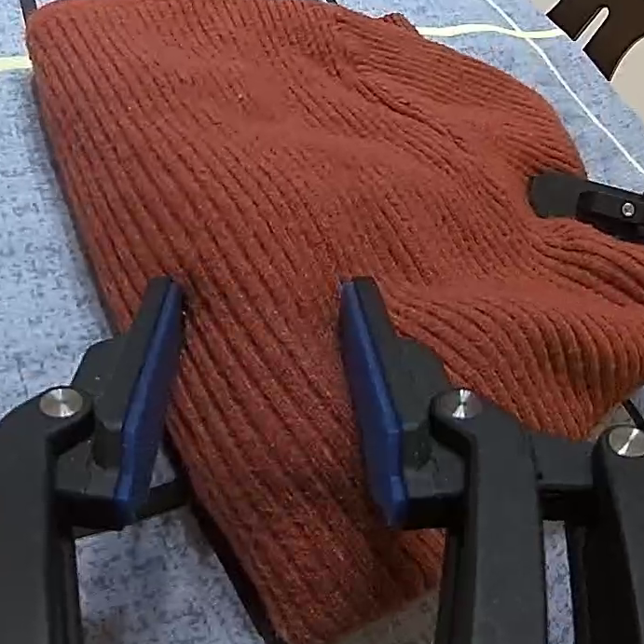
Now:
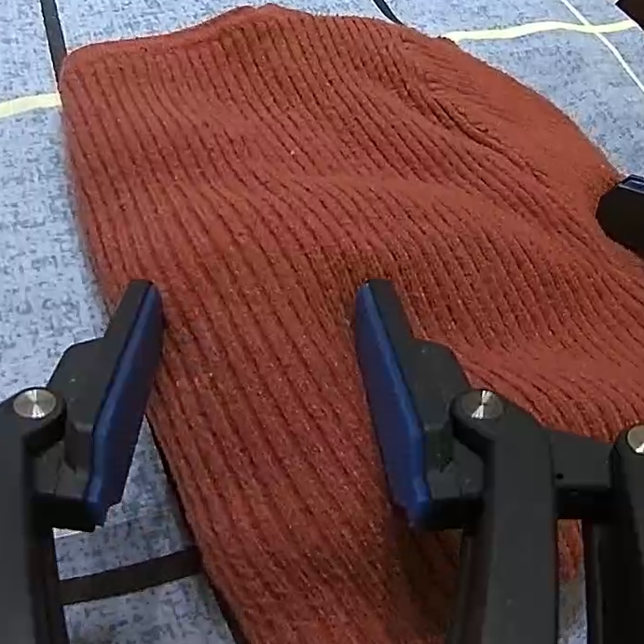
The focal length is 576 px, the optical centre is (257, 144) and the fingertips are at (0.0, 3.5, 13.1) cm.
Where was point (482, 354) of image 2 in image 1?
[423, 290]
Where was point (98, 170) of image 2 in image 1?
[71, 117]
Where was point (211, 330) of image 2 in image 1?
[182, 266]
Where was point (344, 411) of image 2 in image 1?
[310, 341]
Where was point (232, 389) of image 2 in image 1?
[207, 320]
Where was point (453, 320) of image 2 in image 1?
[395, 261]
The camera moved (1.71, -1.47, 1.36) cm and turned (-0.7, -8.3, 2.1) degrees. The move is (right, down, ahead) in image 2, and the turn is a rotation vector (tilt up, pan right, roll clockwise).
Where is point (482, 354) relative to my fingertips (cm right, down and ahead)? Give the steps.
Match in image 1: (423, 290)
Lens distortion: too large to triangulate
Depth: about 12.6 cm
Right of the camera: about 5.5 cm
Down from the camera: about 5.1 cm
Offset = (right, down, depth) - fingertips = (5.5, 5.1, 12.6) - (0.0, 3.5, 13.1) = (5.5, 1.6, -0.5) cm
Between the fingers? no
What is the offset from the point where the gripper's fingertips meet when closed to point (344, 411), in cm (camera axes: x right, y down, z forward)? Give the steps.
Match in image 1: (310, 341)
Lens distortion: too large to triangulate
Depth: about 11.1 cm
Right of the camera: about 1.8 cm
Down from the camera: about 5.6 cm
Offset = (right, down, depth) - fingertips = (1.8, 5.6, 11.1) - (0.0, 3.5, 13.1) = (1.8, 2.1, -2.0) cm
Between the fingers? maybe
